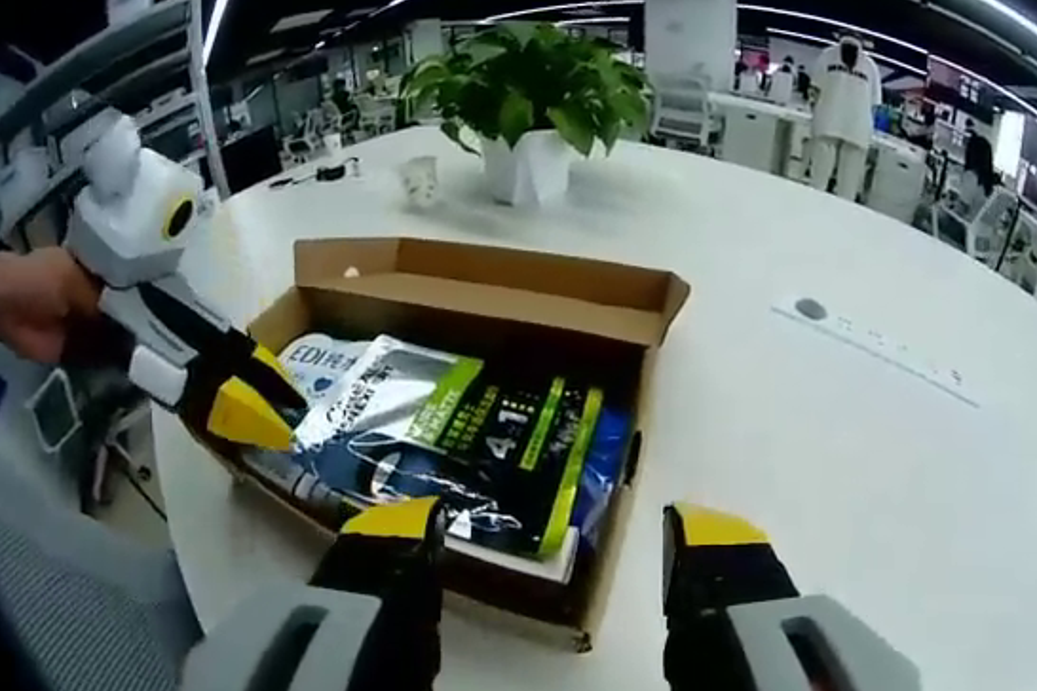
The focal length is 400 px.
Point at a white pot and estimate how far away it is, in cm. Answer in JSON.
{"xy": [528, 177], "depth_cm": 59.9}
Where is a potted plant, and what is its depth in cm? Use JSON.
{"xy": [542, 92], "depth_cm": 50.3}
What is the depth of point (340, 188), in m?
0.836
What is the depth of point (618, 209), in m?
0.616
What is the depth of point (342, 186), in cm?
84.6
